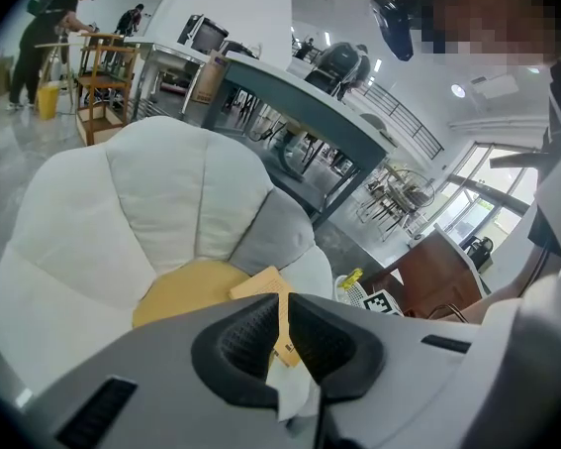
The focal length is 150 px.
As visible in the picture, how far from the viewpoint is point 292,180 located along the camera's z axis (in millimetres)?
697

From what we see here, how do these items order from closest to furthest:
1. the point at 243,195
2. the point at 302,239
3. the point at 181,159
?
the point at 181,159, the point at 243,195, the point at 302,239

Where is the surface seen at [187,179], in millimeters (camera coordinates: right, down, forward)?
(-225, -106, 319)

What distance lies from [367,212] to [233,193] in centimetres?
201.7

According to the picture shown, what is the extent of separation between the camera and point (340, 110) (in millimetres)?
365

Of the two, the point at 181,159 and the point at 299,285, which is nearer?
the point at 181,159

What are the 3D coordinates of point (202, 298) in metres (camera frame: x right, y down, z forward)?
(-0.203, 0.195, 0.346)

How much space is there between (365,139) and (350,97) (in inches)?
235.78

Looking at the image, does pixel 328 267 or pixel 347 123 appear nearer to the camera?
pixel 347 123

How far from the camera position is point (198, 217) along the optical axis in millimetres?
376

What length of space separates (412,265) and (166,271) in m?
1.22

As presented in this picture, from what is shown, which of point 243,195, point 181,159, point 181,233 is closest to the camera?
point 181,159

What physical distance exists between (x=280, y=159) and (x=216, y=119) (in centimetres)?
35.6

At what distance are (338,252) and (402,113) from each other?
6.23 m

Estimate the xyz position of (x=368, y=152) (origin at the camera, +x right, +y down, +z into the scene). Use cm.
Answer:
(27.4, -22.3, 39.4)

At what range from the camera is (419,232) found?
3489 mm

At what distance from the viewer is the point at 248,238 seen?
473mm

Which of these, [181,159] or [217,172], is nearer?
[181,159]

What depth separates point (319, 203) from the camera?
2.216 ft

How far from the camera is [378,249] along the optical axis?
1127 mm

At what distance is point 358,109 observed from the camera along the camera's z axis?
161.22 inches

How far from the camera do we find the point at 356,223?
1264mm

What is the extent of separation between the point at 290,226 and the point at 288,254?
93 mm
